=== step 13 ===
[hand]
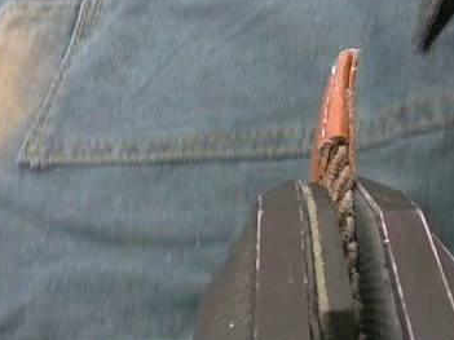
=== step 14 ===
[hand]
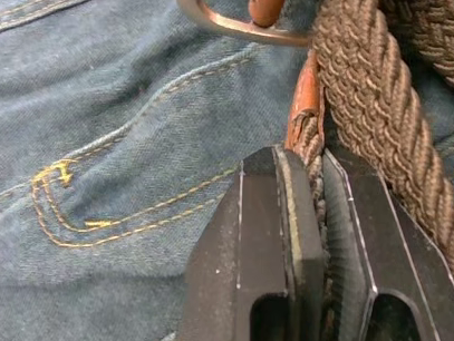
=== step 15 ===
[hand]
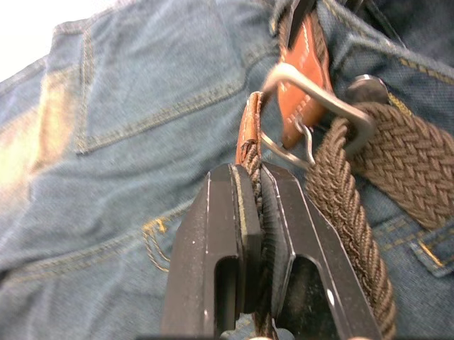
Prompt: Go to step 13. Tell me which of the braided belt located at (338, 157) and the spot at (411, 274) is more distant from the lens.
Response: I'd go with the braided belt located at (338, 157).

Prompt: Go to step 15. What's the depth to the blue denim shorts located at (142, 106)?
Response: It's about 22.2 cm away.

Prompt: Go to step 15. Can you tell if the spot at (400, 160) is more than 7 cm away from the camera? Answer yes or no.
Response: Yes

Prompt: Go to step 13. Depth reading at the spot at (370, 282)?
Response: 6.5 cm or so.

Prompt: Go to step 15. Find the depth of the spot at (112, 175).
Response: Roughly 20.4 cm.

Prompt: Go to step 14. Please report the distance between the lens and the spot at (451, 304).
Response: Somewhere near 5.6 cm.

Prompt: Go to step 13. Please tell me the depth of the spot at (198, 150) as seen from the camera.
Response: I'd estimate 20.2 cm.

